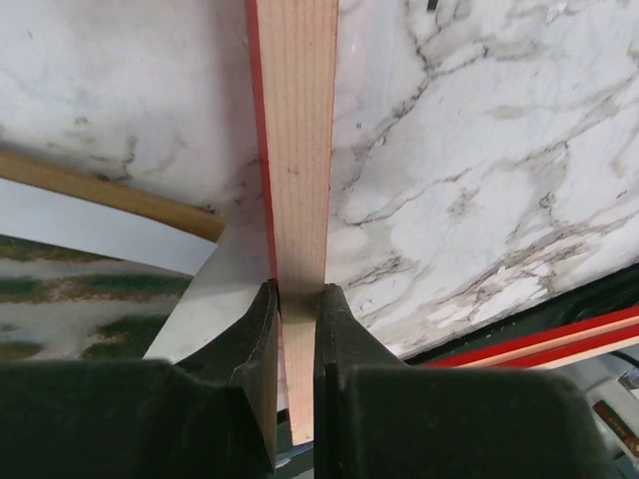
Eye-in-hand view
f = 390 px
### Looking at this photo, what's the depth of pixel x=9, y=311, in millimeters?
The camera is 109 millimeters from pixel x=9, y=311.

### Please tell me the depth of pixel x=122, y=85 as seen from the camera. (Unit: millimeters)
Roughly 87 millimeters from the viewpoint.

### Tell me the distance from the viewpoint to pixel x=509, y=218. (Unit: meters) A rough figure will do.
It's about 0.20 meters away.

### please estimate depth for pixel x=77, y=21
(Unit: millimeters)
77 millimeters from the camera.

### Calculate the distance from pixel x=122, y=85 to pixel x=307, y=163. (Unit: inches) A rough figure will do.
Roughly 2 inches in a straight line.

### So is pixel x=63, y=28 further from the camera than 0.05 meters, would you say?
Yes

